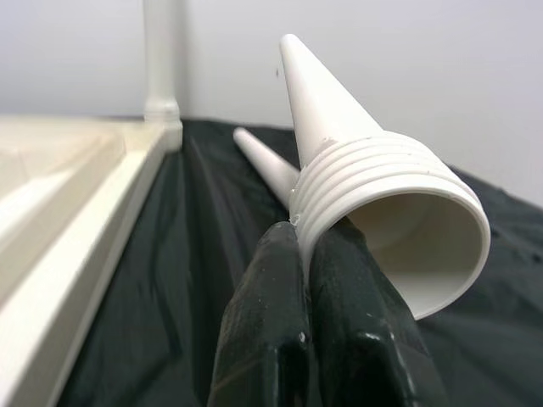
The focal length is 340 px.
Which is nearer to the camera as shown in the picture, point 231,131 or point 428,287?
point 428,287

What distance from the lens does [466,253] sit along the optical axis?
0.088m

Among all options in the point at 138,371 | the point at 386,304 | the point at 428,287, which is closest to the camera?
the point at 386,304

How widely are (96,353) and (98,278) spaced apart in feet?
0.174

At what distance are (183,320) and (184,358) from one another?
0.032 metres

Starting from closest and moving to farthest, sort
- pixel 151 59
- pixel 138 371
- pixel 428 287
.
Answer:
pixel 428 287
pixel 138 371
pixel 151 59

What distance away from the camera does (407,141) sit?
91 millimetres

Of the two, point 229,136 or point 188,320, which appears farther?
point 229,136

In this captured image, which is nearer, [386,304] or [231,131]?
[386,304]

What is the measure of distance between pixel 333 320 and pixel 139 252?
0.847 ft

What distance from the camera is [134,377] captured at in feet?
0.596

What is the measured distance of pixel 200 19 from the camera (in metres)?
0.571

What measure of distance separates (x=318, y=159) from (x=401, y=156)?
2.3cm

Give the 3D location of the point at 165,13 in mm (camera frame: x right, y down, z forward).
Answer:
(-148, -257, 475)

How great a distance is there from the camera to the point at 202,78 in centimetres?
60.4

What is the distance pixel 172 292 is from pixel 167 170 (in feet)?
0.818

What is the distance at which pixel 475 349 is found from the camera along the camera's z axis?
0.228 metres

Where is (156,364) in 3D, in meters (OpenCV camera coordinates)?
(-0.064, 0.092, 0.191)

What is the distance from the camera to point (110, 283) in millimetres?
249

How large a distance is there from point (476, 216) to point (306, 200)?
0.039m

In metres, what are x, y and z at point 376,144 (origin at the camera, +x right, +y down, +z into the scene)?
(0.027, -0.014, 0.089)

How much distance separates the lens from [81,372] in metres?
0.179

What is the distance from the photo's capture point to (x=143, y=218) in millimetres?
336
